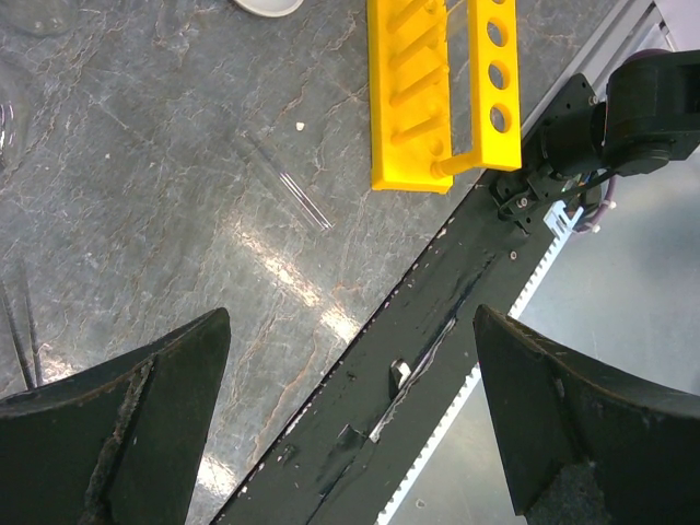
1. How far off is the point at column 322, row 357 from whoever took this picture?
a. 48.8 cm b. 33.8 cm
b
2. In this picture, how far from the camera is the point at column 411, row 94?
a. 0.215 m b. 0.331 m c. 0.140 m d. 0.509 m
b
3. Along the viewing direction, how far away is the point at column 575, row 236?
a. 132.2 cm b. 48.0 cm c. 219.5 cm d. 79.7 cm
b
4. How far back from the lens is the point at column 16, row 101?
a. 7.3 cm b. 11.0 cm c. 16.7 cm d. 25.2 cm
d
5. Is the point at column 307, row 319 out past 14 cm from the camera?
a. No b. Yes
b
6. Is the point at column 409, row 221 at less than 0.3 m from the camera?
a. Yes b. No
b
